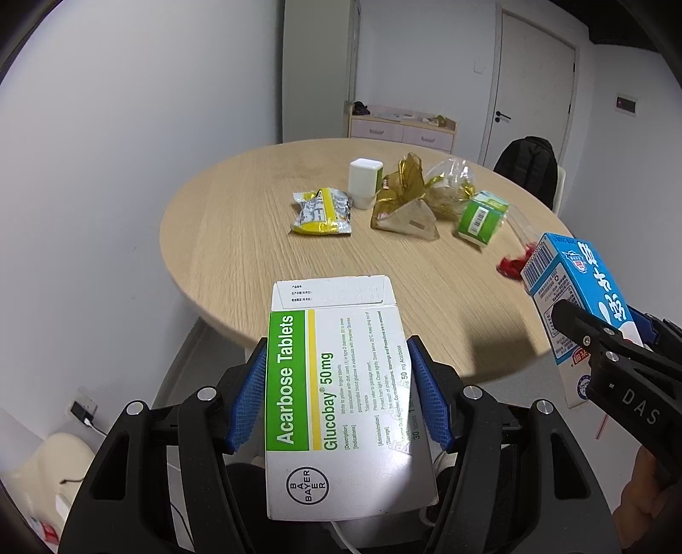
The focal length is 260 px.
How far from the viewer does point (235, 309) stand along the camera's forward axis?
0.710ft

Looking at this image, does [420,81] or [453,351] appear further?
[420,81]

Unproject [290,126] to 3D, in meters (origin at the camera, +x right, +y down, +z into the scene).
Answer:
(-0.294, -0.940, 1.394)

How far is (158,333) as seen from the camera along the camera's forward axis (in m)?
0.78

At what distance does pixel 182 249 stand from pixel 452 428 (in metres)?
0.33

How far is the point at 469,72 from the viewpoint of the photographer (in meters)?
1.53

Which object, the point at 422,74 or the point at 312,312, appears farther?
the point at 422,74

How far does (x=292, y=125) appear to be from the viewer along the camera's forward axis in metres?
1.39

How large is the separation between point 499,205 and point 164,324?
1.04 metres

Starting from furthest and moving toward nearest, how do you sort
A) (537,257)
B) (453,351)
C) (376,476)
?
(453,351) > (537,257) > (376,476)

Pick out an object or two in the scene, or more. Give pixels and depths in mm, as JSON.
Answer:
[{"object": "Acarbose tablet box", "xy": [341, 396], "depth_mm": 92}, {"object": "white flip-top container", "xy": [363, 182], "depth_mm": 340}, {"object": "green carton", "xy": [480, 217], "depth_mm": 294}, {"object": "yellow foil sachet", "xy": [322, 212], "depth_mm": 317}, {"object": "round wooden table", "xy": [239, 239], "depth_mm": 300}]

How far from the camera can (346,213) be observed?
33.9 cm

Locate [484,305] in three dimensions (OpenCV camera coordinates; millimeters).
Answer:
(143, 25, 228)

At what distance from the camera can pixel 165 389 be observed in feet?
2.60

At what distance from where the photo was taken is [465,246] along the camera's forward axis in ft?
1.01

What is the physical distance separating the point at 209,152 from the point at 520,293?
112.4 centimetres

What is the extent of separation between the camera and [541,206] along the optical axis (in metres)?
0.48

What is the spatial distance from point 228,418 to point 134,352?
2.892ft
